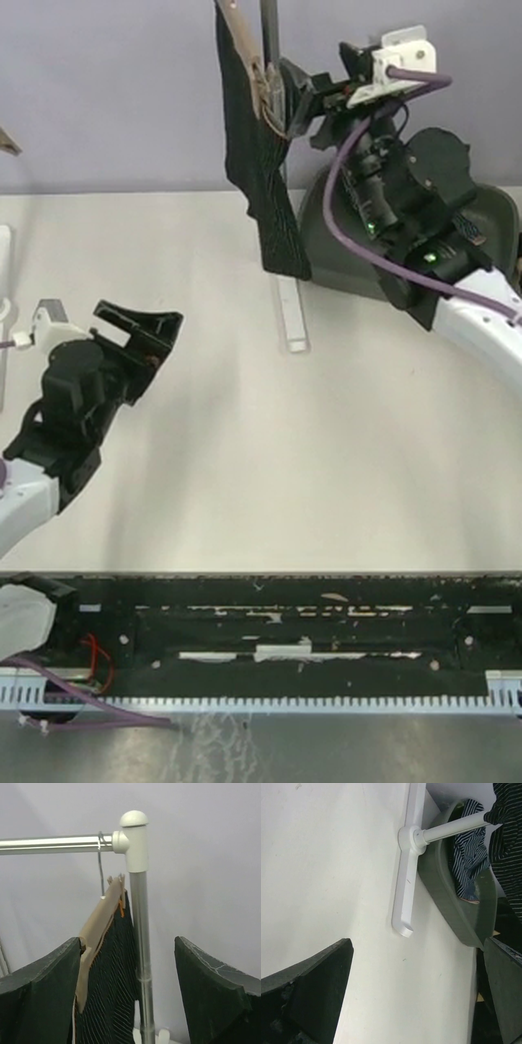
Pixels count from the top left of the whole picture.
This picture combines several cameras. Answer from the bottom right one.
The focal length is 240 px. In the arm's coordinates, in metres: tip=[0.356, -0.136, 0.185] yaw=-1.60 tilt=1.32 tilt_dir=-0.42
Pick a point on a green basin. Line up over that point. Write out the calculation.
Green basin: pixel (459, 918)
Where the gripper would land: (279, 953)
Gap right in the image ≈ 0.352 m
Gap up in the image ≈ 0.092 m
Image right, in the arm's axes = (cos(yaw), sin(yaw)) = (cos(-1.60), sin(-1.60)) = (-0.029, -1.000)
Image up, in the arm's axes = (-sin(yaw), cos(yaw)) = (1.000, -0.029)
Move = gap right · image right + gap up · image up = 0.352 · (-0.029, -1.000) + 0.092 · (1.000, -0.029) = (0.082, -0.355) m
New position = tip + move = (0.356, -0.136) + (0.082, -0.355) = (0.438, -0.491) m
Length of the move = √(0.082² + (-0.355)²) = 0.364 m
Lined up before moving (within 0.02 m)? 0.364 ≥ 0.02, so no
